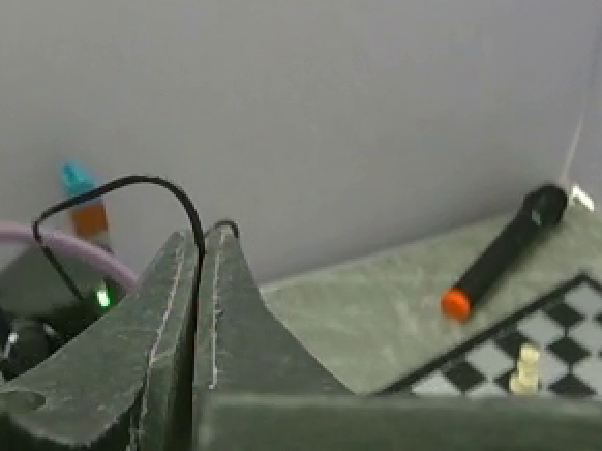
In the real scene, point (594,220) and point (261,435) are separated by 1085 millimetres, point to point.
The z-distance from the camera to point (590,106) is 1039 millimetres.
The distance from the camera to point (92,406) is 73 millimetres.
